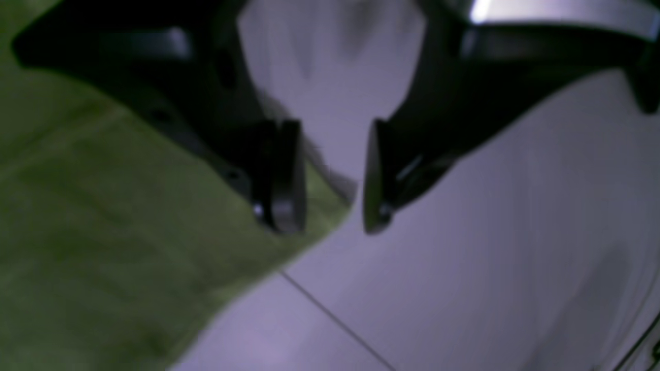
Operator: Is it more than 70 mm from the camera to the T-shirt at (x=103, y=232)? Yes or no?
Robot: Yes.
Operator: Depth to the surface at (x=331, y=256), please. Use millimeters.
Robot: Roughly 200 mm from the viewpoint.
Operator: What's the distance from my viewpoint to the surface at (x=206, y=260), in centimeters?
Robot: That's 17.4 cm.
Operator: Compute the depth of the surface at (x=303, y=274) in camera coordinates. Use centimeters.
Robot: Its depth is about 19.5 cm.
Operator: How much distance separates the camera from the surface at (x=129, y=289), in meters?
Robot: Roughly 0.164 m from the viewpoint.
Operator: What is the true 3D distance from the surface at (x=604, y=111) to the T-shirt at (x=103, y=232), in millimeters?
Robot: It comes to 427 mm.
